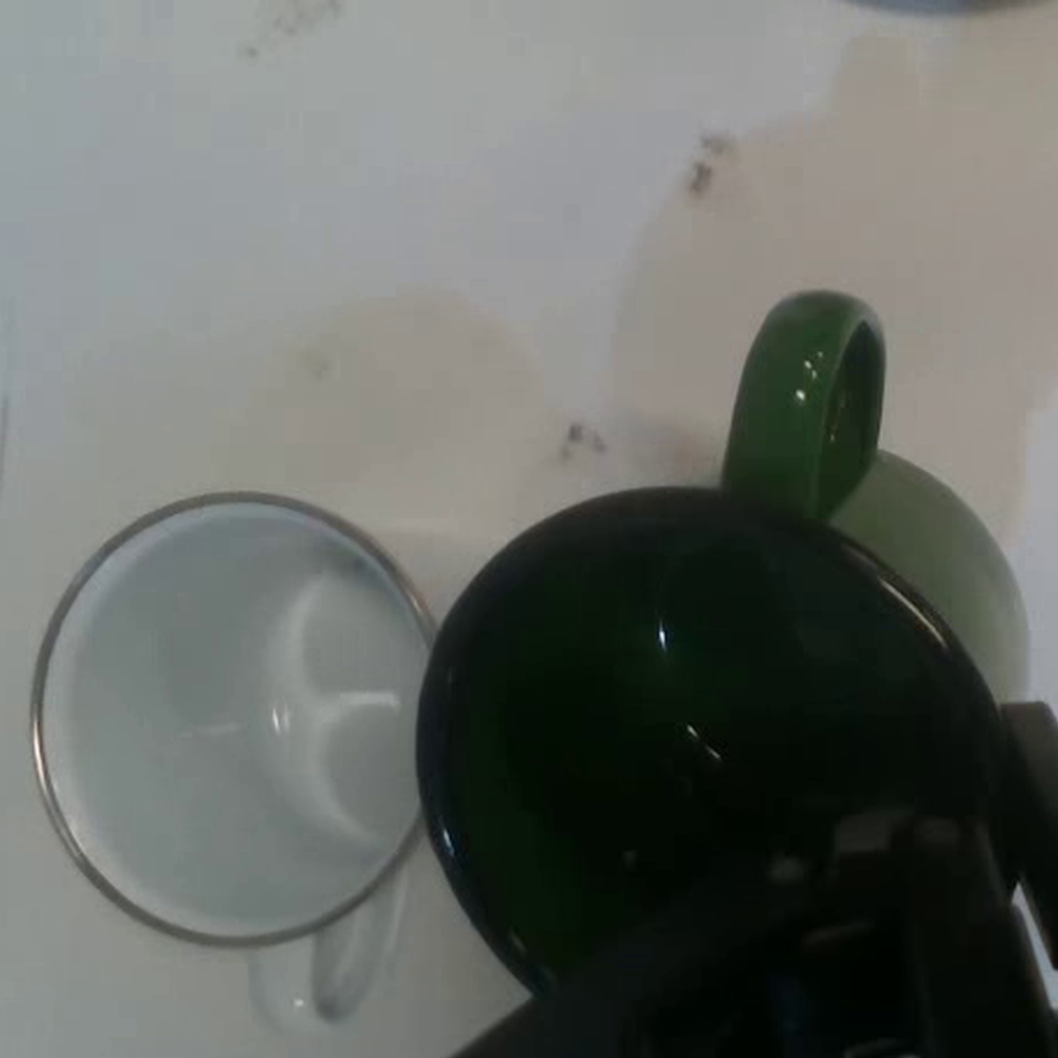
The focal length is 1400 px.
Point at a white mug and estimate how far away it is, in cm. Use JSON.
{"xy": [232, 721], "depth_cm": 33.9}
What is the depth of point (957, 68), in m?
0.321
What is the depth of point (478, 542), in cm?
34.0
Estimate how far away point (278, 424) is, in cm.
35.0
